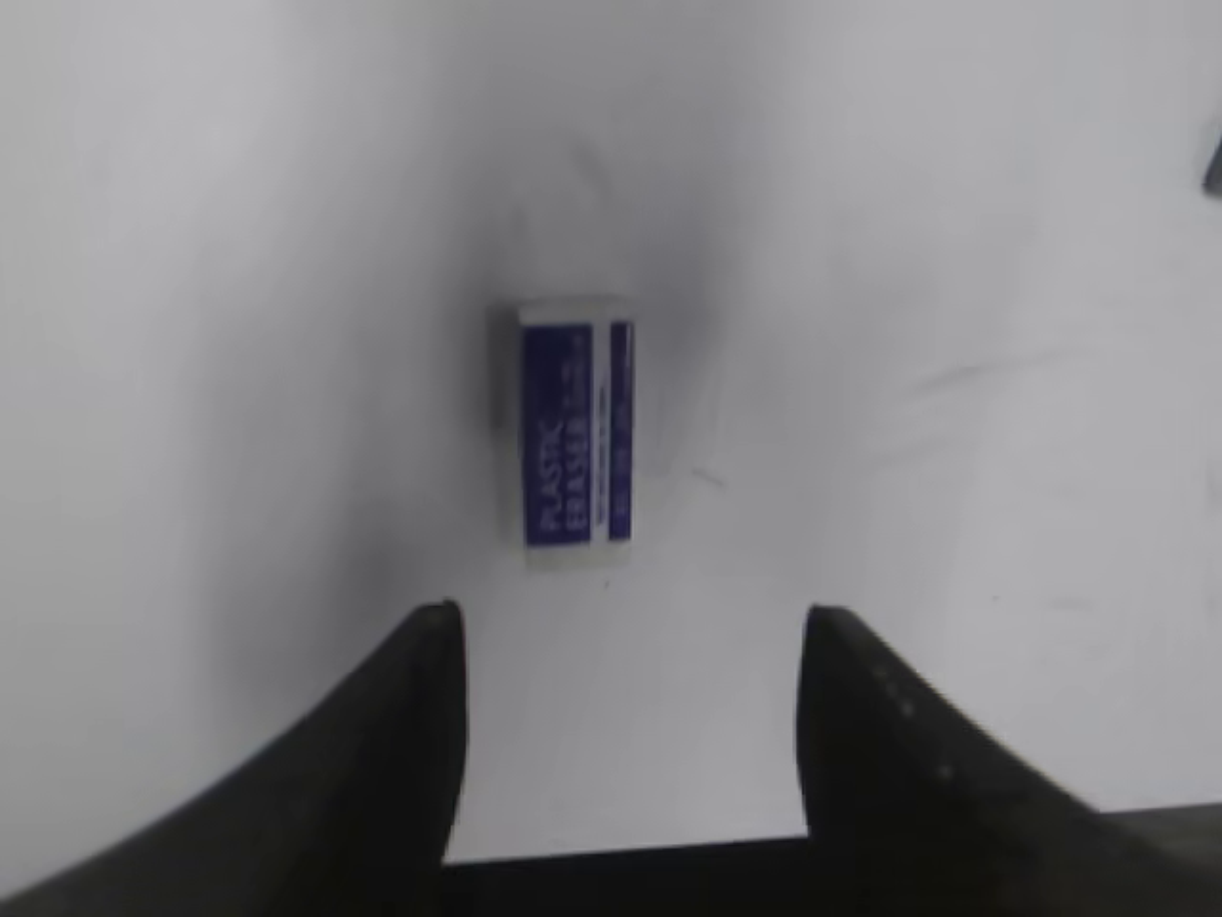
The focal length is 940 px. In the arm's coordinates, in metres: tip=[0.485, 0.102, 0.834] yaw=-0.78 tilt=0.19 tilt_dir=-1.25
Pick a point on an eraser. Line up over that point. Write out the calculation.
Eraser: pixel (569, 426)
Where the gripper would land: (577, 477)
Error right in the picture ≈ -0.001 m
Error up in the picture ≈ 0.010 m
Picture right, in the arm's axes = (cos(yaw), sin(yaw)) = (cos(-0.78), sin(-0.78)) = (0.711, -0.703)
Picture up, in the arm's axes = (-sin(yaw), cos(yaw)) = (0.703, 0.711)
Move = error right × picture right + error up × picture up = -0.001 × (0.711, -0.703) + 0.010 × (0.703, 0.711) = (0.006, 0.008) m
Goal = tip + move = (0.485, 0.102) + (0.006, 0.008) = (0.491, 0.110) m
Length of the move = √(0.006² + 0.008²) = 0.010 m
Lined up before moving (within 0.02 m)? 0.010 < 0.02, so yes
